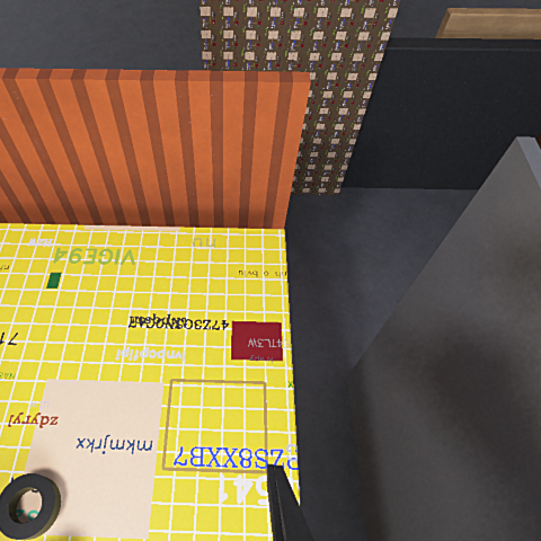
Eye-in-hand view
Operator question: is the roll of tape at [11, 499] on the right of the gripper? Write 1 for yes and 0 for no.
0
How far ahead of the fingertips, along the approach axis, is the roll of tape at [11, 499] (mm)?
246 millimetres
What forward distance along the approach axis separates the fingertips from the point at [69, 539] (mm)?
231 millimetres
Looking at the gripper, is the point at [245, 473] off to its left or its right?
right
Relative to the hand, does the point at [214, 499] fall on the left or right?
right
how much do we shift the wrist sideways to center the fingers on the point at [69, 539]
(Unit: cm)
left 11.3 centimetres
